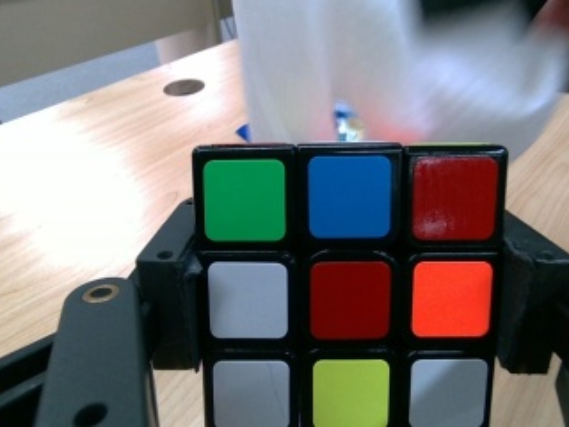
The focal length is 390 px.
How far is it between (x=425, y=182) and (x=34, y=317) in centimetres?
24.1

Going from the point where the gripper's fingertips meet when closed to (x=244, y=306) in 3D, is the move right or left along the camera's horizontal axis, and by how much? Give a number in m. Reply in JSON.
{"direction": "left", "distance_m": 0.021}

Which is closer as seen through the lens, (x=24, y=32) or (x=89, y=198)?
(x=89, y=198)

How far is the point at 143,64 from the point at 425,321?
2.028m

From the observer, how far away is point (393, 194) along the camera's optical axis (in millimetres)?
77

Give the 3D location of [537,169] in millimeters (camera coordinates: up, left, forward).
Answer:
(36, -210, 311)

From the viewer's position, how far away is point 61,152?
14.45 inches

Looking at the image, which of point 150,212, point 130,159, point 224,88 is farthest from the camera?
point 224,88

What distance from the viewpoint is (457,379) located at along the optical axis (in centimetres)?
7.9

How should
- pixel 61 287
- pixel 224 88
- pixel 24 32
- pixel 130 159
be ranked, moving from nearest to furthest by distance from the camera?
1. pixel 61 287
2. pixel 130 159
3. pixel 224 88
4. pixel 24 32

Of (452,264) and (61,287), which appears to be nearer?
(452,264)

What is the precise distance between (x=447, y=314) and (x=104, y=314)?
0.066 meters

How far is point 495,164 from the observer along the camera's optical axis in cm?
7.6

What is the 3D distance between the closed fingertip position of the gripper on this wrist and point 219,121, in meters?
0.312

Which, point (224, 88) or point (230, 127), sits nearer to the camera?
point (230, 127)

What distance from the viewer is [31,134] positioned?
0.398 m

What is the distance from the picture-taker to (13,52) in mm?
1308

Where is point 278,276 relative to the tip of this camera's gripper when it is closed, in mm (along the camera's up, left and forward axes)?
(-11, 14, -32)

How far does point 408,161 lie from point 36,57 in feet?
5.422

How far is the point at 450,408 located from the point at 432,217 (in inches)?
1.59

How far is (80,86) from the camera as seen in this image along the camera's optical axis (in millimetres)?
1619

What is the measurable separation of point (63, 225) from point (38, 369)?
0.250 meters

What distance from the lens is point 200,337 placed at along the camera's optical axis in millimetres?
82

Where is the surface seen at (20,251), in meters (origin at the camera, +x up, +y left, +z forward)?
(-0.026, 0.182, 0.270)

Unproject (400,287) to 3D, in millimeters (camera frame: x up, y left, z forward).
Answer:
(-15, -24, 78)

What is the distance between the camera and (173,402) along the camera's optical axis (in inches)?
7.37

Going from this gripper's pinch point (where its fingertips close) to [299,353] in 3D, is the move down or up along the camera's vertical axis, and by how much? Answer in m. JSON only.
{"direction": "down", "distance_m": 0.028}
